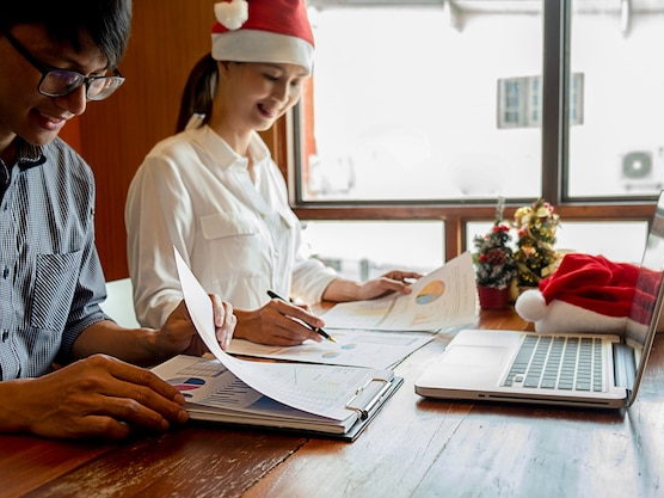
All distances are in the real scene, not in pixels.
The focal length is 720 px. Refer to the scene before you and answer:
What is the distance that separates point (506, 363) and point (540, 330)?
0.33 m

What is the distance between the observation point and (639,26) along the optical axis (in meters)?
2.58

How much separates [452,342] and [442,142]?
1656 mm

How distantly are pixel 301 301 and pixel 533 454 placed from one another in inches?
50.3

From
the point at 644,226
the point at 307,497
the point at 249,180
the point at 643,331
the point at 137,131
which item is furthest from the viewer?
the point at 137,131

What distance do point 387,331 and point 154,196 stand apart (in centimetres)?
69

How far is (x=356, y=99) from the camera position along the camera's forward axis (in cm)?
298

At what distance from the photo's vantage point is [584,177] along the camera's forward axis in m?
2.69

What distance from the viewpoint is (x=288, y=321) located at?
1.36m

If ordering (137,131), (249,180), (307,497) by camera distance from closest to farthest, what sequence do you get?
1. (307,497)
2. (249,180)
3. (137,131)

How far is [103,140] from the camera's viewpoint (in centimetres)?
320

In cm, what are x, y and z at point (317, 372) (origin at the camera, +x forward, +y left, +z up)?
(111, 2, -19)

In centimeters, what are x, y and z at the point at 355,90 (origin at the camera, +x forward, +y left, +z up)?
(298, -10, 65)

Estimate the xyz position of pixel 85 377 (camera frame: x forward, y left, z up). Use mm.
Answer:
(910, 311, -163)

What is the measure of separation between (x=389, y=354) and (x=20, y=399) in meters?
0.63

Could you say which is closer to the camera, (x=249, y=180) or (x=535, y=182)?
(x=249, y=180)

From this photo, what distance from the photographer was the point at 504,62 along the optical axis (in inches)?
108

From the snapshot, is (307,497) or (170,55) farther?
(170,55)

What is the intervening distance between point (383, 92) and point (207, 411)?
2.20 metres

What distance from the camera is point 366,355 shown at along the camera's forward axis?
51.0 inches

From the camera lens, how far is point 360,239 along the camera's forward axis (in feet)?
9.94

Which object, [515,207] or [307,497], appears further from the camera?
[515,207]

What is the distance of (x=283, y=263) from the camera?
2118 mm
